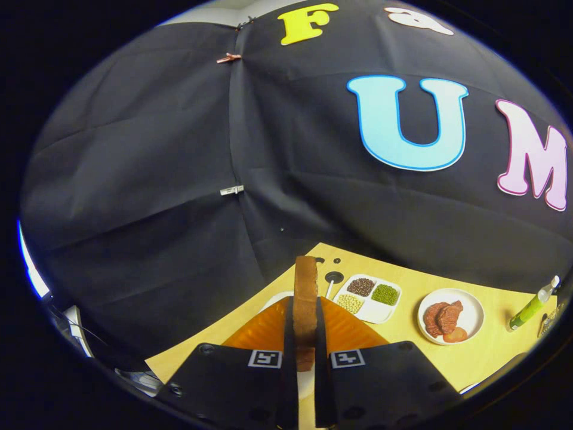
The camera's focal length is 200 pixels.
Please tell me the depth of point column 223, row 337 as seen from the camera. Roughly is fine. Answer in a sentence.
From the viewpoint of this photo, point column 223, row 337 is 0.36 m away.
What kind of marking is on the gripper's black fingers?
Each one has a square black-and-white fiducial-style marker on it.
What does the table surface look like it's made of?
It looks like light-coloured wood or a wood-look laminate.
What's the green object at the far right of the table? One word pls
Bottle
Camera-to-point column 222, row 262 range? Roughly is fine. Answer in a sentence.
In camera coordinates, point column 222, row 262 has a depth of 0.82 m.
